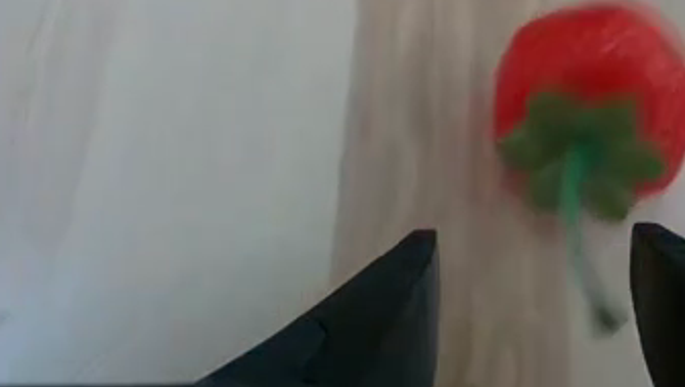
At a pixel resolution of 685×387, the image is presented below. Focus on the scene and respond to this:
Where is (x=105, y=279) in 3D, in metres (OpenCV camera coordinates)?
(-0.038, 0.014, 0.119)

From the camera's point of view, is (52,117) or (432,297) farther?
(52,117)

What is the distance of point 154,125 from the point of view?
4.99 inches

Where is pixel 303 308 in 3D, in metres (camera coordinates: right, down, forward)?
(-0.006, 0.020, 0.122)

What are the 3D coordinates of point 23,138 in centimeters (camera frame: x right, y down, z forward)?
(-5.3, -1.0, 12.3)

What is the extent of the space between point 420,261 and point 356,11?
68 mm

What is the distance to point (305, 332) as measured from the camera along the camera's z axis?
7.3 cm

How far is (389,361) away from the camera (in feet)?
0.23

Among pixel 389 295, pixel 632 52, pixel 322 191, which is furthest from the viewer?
pixel 322 191

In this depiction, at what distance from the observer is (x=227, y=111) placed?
0.425 ft

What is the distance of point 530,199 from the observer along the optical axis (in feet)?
0.44

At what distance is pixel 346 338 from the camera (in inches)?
2.78

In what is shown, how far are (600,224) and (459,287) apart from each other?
35mm

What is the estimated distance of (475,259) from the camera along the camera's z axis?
0.421ft

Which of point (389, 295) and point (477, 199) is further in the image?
point (477, 199)

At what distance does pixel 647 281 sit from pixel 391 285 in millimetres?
38

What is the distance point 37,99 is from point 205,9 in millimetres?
33

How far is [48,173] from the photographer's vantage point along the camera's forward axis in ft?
0.40

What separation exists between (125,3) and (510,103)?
0.247 ft

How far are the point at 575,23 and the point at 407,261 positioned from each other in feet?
0.18

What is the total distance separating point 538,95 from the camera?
0.12 m

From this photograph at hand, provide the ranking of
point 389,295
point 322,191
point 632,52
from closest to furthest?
1. point 389,295
2. point 632,52
3. point 322,191

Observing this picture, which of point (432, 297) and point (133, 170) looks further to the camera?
point (133, 170)
